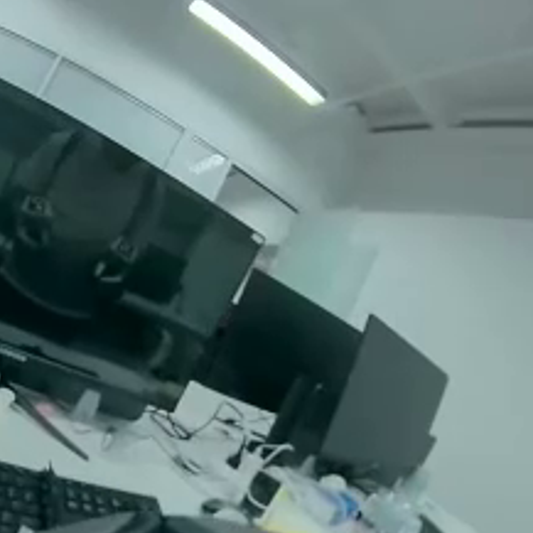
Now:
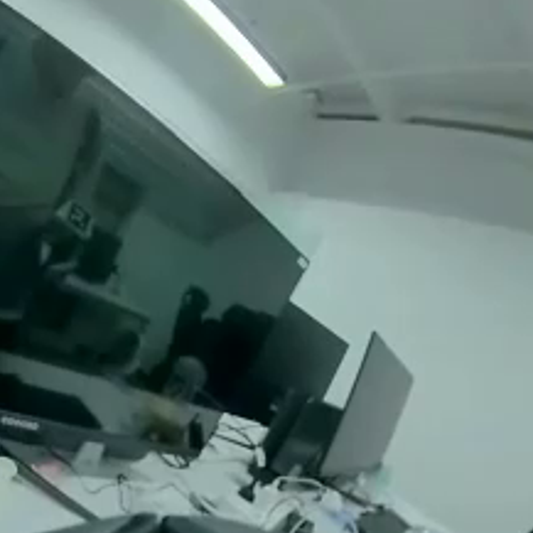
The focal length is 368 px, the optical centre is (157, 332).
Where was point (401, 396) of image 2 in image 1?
[433, 394]
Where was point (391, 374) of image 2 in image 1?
[407, 363]
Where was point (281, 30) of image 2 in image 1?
[319, 50]
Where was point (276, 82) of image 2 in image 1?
[317, 99]
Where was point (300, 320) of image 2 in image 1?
[323, 317]
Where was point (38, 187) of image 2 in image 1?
[17, 185]
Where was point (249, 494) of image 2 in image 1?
[235, 461]
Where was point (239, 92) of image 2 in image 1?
[286, 114]
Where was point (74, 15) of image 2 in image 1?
[123, 58]
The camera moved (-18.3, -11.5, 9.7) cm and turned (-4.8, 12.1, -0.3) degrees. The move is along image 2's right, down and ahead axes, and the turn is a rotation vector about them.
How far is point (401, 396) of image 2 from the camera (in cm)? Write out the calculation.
In image 1: (433, 394)
Lens distortion: too large to triangulate
Depth ~ 113.3 cm
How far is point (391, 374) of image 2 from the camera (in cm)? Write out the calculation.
In image 1: (407, 363)
Lens distortion: too large to triangulate
Depth ~ 96.9 cm
